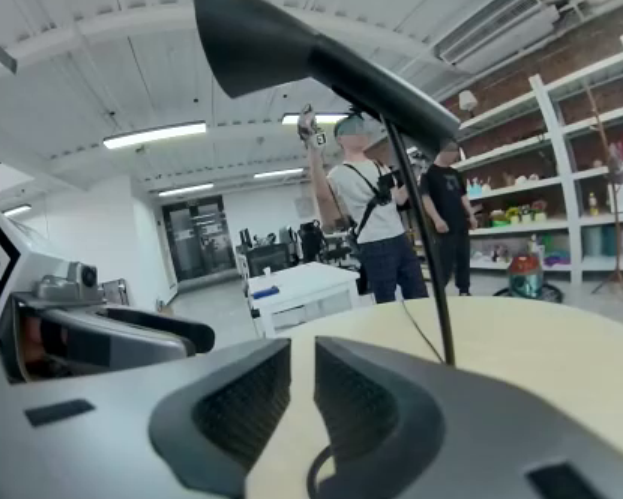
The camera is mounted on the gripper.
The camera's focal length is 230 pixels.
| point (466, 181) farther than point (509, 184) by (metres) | 0.72 |
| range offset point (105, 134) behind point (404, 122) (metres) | 1.91 |
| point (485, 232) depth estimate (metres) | 2.31 |
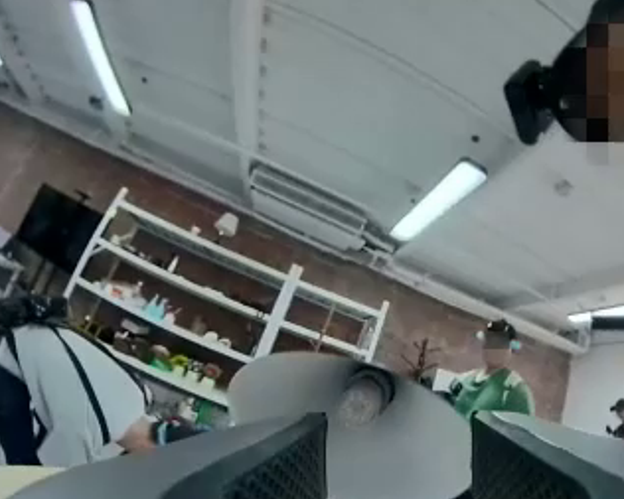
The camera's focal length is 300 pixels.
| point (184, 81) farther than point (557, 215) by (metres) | 0.66 |
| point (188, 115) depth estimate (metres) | 3.02 |
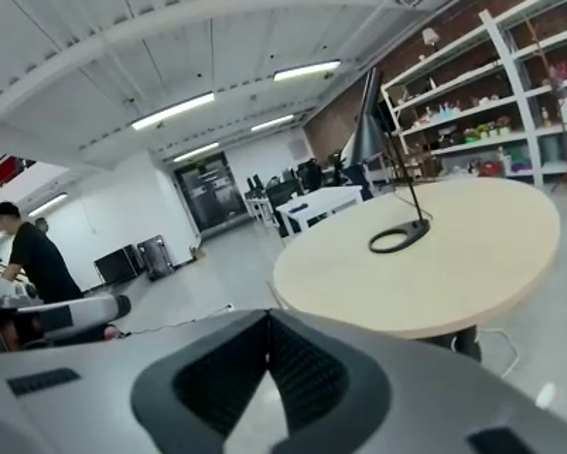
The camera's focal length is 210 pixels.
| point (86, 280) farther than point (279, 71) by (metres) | 1.10 |
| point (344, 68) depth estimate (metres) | 3.71 |
